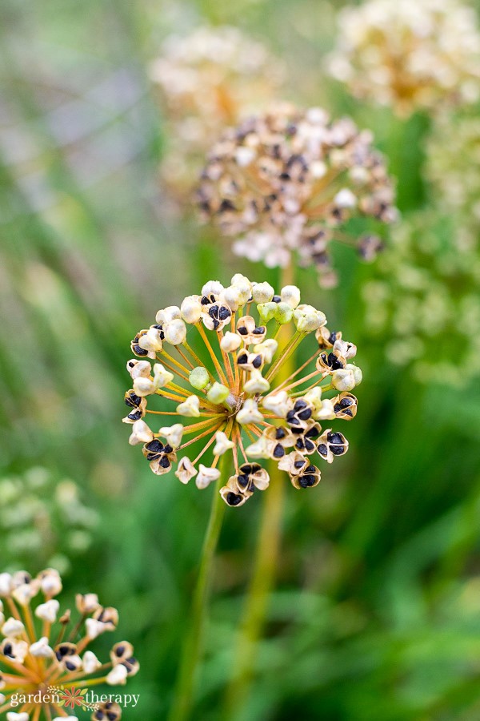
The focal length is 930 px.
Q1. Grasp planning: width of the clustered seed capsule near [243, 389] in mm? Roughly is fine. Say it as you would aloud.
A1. Forty-eight millimetres

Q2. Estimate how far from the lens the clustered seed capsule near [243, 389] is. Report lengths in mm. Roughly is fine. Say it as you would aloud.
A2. One hundred eighty-four millimetres

